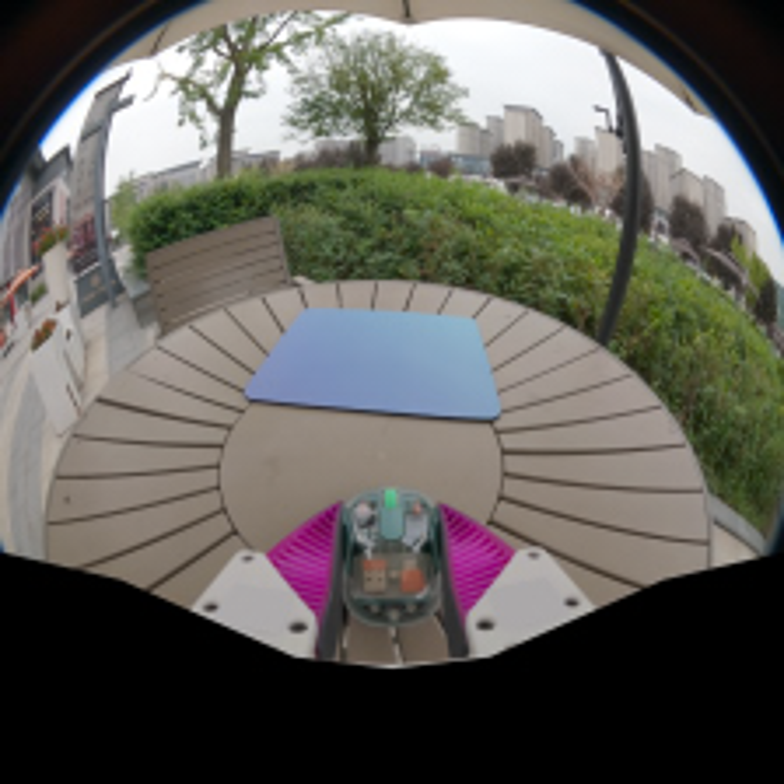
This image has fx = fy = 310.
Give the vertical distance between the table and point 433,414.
It's 0.0 centimeters up.
